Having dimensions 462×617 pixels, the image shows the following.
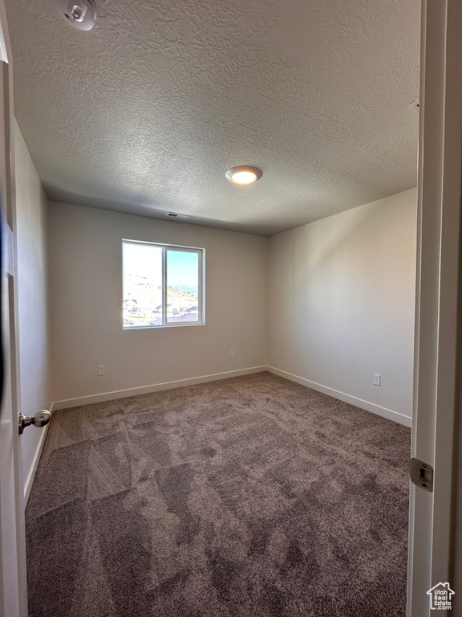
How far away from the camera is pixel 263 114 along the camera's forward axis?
155 cm

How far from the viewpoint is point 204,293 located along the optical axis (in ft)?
13.3

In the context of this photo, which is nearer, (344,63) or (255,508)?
(344,63)

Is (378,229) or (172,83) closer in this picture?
(172,83)

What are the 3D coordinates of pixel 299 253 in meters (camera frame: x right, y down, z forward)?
(1.09, -0.87, 4.01)

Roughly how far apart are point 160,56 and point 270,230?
3.17 metres

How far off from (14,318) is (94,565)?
4.48 feet

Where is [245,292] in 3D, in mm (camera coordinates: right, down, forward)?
(262, -277, 4453)

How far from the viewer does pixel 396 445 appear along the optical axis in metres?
2.32

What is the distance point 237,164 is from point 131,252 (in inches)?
81.8

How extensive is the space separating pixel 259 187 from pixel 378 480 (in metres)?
2.74

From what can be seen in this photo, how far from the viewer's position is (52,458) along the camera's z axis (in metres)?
2.13

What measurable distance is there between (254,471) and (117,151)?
2705 millimetres

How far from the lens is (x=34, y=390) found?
203cm

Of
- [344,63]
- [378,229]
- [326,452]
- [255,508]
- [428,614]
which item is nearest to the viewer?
[428,614]

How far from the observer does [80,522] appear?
152cm

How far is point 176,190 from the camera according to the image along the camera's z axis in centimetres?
267

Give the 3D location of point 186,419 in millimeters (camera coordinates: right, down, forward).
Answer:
(-495, 1235, 2801)

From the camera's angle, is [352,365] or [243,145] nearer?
[243,145]

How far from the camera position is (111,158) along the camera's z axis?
6.75ft

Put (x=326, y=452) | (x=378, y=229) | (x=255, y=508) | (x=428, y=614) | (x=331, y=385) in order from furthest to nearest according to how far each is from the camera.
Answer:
(x=331, y=385)
(x=378, y=229)
(x=326, y=452)
(x=255, y=508)
(x=428, y=614)

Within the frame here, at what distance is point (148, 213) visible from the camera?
11.1ft

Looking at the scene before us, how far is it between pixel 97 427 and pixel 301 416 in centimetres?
221
